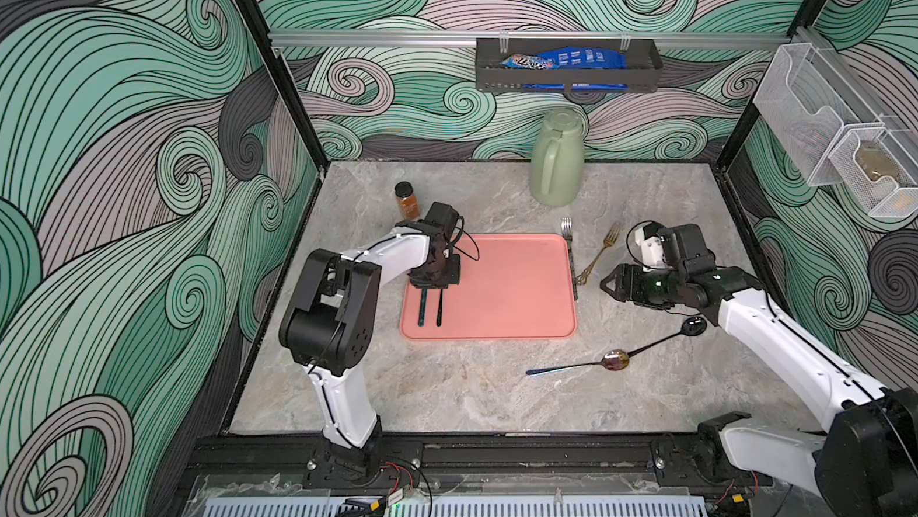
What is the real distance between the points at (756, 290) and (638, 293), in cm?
20.1
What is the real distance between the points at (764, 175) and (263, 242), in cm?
125.3
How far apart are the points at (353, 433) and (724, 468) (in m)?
0.560
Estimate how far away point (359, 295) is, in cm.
50.5
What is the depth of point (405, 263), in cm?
64.9
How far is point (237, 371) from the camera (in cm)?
89.2
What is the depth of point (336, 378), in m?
0.516
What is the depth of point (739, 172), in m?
1.221
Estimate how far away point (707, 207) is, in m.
1.144
